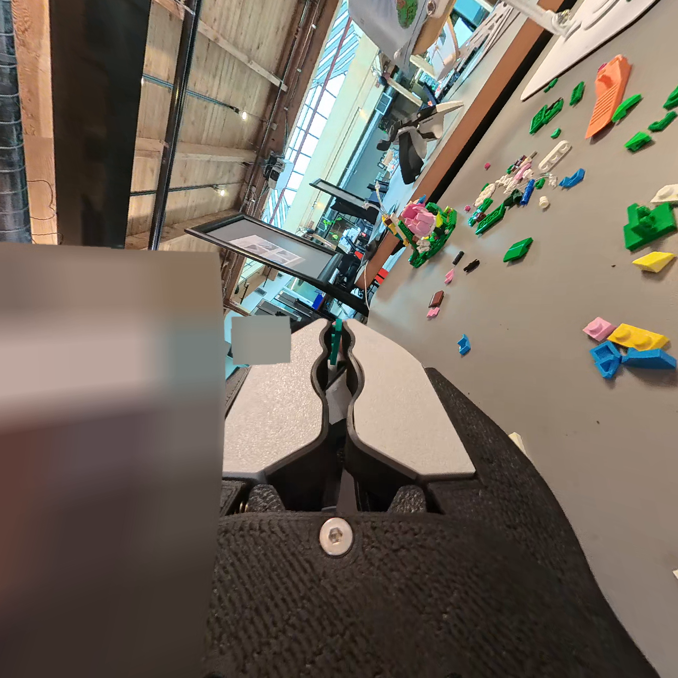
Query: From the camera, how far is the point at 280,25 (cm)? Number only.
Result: 447.7
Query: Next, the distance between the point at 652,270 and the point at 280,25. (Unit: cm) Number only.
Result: 664.6
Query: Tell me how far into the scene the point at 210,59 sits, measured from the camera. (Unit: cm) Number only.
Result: 354.3
